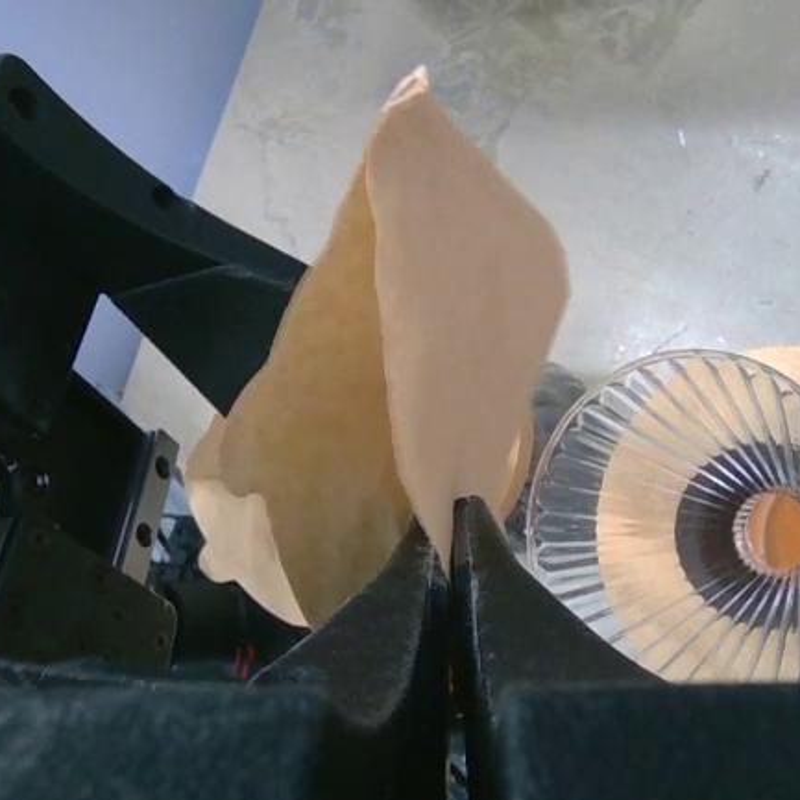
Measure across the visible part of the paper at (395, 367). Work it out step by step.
True size ≈ 5.1 cm
Opposite edges: (290, 308), (531, 444)
Size in pixels = √((531 − 290)² + (444 − 308)²) = 277 px
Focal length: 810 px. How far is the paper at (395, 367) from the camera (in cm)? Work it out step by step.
Depth = focal length × true size ÷ size in pixels = 810 × 5.1 ÷ 277 = 14.9 cm
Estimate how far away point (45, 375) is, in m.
0.17
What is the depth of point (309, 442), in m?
0.15
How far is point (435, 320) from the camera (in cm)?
13.4
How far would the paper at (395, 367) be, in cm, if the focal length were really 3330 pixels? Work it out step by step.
Depth = focal length × true size ÷ size in pixels = 3330 × 5.1 ÷ 277 = 61.3 cm
